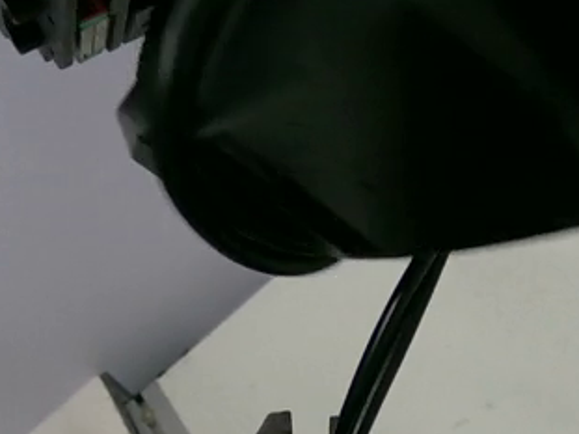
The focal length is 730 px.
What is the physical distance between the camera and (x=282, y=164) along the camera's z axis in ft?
0.28

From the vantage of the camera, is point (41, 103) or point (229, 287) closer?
point (41, 103)

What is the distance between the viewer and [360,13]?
0.07 metres

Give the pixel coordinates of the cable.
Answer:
[373,366]

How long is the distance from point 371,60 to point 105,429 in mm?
596

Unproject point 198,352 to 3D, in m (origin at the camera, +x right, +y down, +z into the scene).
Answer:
(-0.080, 0.119, 0.636)

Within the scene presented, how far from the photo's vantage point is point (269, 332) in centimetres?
60.5

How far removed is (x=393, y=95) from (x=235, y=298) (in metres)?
0.65

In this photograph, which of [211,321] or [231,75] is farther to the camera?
[211,321]

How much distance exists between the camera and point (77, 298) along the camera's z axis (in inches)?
25.14

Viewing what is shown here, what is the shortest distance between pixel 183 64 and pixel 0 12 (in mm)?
97

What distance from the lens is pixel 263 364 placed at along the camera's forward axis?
582 millimetres

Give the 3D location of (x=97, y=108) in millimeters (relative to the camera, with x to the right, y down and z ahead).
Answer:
(-150, -83, 595)

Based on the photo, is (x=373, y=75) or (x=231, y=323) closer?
(x=373, y=75)

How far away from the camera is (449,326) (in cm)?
51.1

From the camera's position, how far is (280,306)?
623mm

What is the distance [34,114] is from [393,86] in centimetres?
55.0

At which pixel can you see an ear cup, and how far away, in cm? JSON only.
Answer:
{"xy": [455, 66], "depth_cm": 6.3}

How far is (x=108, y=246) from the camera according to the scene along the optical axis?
635 mm
